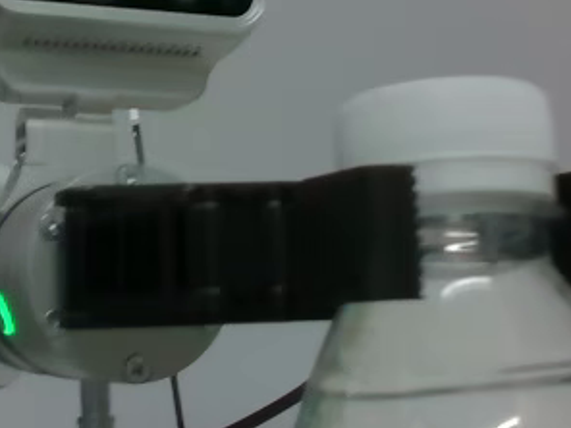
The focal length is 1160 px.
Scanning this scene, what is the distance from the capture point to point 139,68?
12.09 inches

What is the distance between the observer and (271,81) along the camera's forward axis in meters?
0.716

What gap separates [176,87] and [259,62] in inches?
15.65

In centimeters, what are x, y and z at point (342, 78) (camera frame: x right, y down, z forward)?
(3.5, -8.4, 72.2)

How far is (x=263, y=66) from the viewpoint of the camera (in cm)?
71.3

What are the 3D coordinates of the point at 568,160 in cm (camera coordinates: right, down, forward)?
(17.5, -3.4, 75.4)

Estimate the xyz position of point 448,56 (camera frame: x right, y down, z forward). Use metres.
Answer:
(0.099, -0.097, 0.729)

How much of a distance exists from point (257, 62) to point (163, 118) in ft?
0.220

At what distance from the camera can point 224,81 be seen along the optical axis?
71.2 cm

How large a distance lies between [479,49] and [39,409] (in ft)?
1.162

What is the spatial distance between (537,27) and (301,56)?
145 mm

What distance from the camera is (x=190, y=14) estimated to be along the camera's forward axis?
0.960 ft

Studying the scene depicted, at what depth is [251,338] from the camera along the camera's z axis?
75.8cm

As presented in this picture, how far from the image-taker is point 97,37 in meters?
0.288

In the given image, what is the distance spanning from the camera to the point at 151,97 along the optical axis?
319 mm

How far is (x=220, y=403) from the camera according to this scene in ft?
2.504
